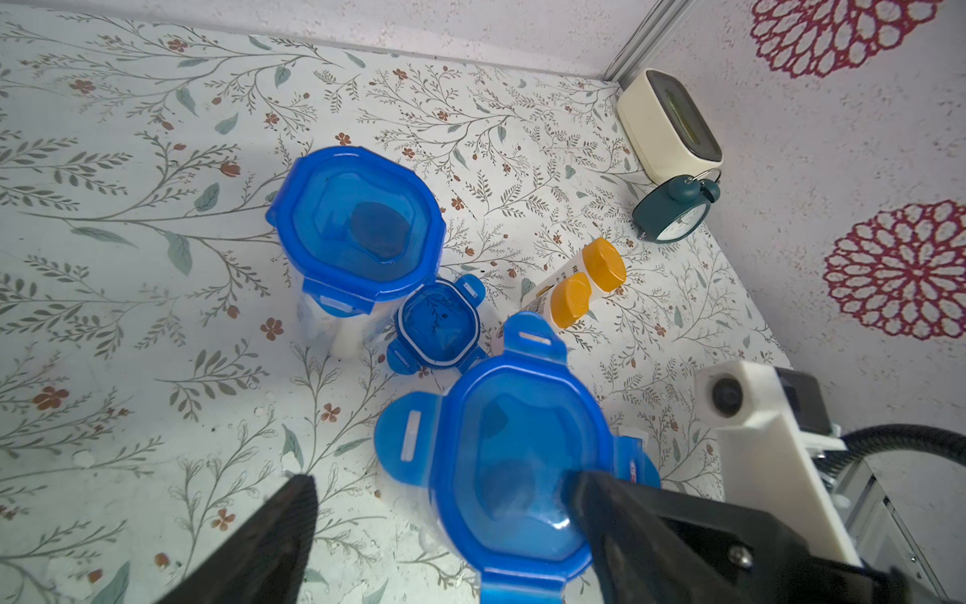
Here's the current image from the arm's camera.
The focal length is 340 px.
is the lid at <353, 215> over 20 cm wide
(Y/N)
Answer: N
